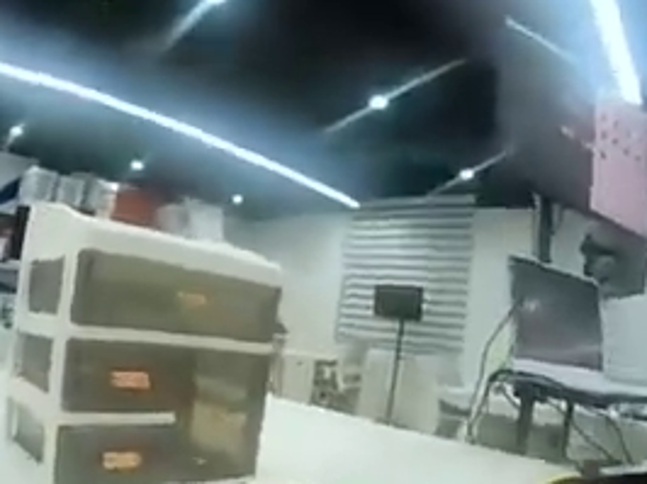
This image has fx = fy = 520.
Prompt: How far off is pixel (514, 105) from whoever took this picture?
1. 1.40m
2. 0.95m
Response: 2. 0.95m

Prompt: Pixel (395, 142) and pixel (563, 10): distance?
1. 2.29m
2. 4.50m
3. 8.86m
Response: 1. 2.29m

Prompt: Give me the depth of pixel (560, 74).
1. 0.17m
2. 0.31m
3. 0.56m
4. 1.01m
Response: 4. 1.01m

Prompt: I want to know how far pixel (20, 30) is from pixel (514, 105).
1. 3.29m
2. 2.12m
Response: 1. 3.29m

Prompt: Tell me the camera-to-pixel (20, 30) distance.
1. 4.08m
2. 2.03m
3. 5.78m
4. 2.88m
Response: 4. 2.88m

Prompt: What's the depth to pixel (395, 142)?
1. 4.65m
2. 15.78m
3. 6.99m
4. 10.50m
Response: 1. 4.65m

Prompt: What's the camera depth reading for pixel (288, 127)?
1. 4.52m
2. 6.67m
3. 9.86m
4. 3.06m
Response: 1. 4.52m

